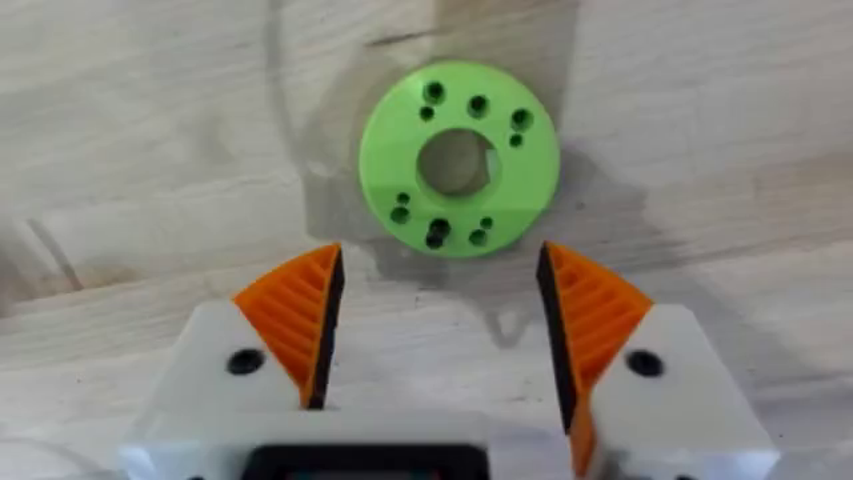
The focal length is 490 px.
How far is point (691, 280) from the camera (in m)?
0.256
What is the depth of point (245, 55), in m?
0.218
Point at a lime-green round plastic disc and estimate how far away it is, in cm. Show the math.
Location: (455, 95)
Edge pixels: (388, 229), (527, 90)
Apparent span = √((527 − 388)² + (229 − 90)²) = 197 px
Real span ≈ 8.7 cm
Distance = focal length × real span ÷ apparent span = 490 × 8.7 ÷ 197 = 21.6 cm
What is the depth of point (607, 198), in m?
0.239
